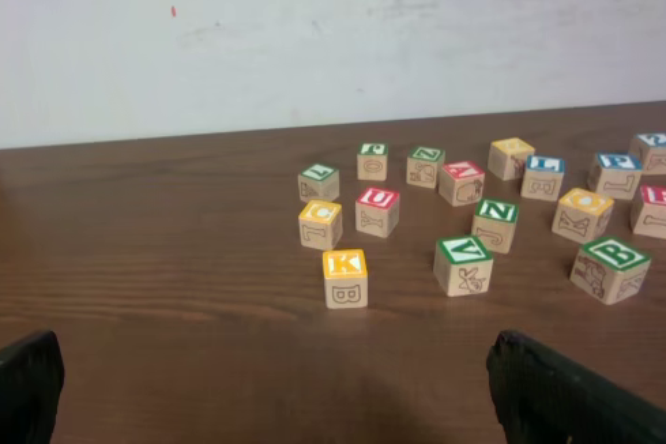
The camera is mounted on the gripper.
By how much should the gripper move forward to bring its tips level with the cube seen at 345,271 (mm)? Leave out the unit.
185
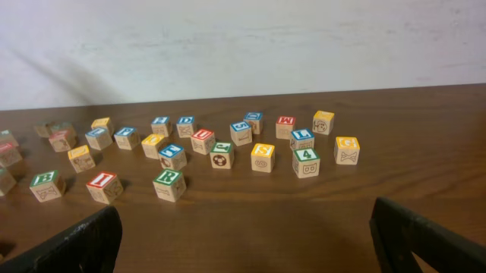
By how much should the gripper move forward to bring its tips level with the cube seen at 48,185 (mm)? Leave out the unit.
210
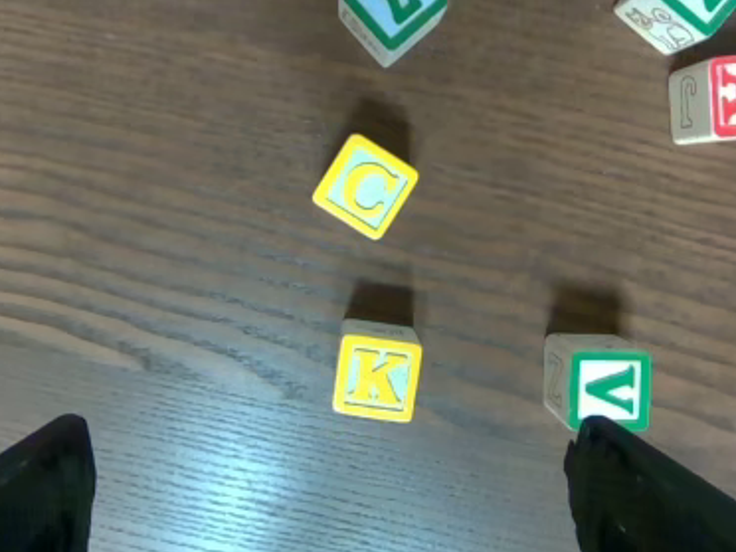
By how much should the gripper move forward to bring its tips level with the block seen at 679,4 (mm)? Leave out the unit.
172
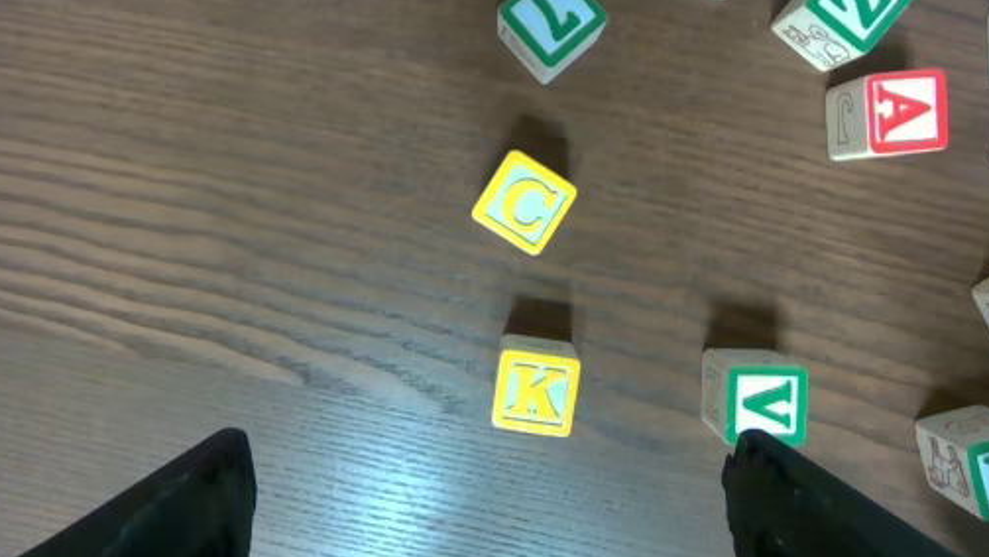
By how much should the gripper move forward to bring its tips level with the block seen at 984,449 (mm)? Leave out the unit.
108
